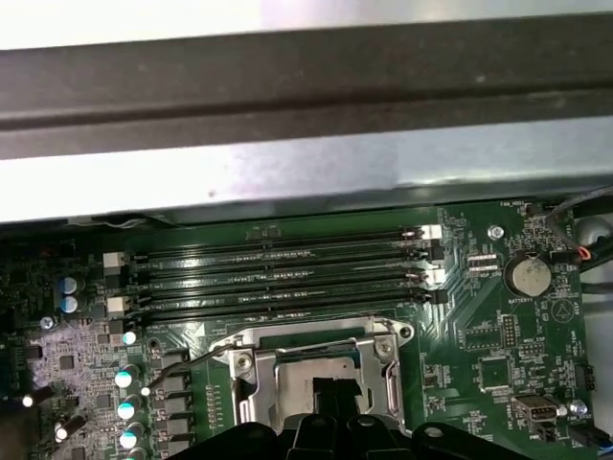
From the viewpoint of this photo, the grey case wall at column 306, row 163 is 0.043 m away.
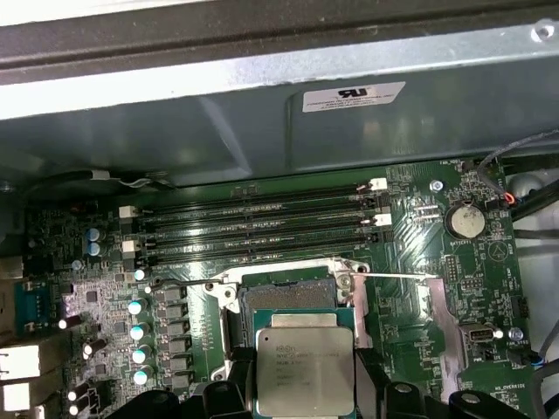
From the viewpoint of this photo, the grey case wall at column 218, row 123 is 0.119 m away.
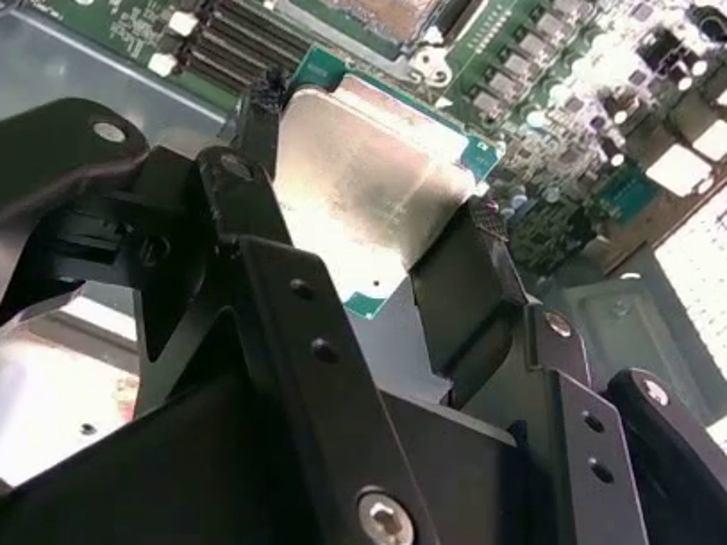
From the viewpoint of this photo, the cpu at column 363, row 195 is 0.147 m away.
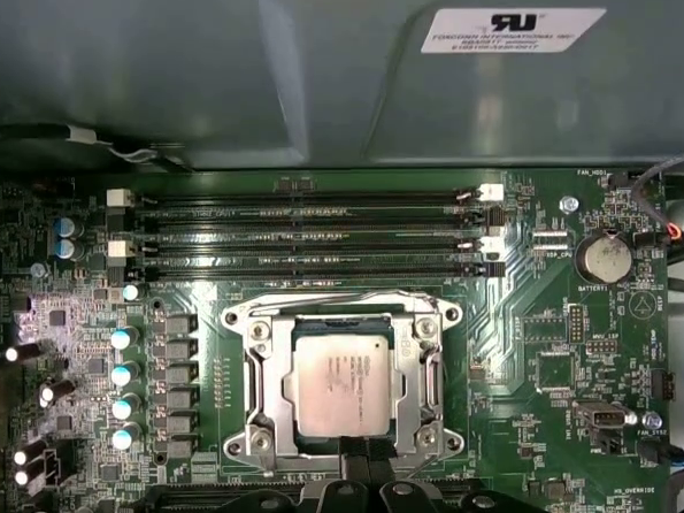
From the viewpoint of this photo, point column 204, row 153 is 0.185 m away.
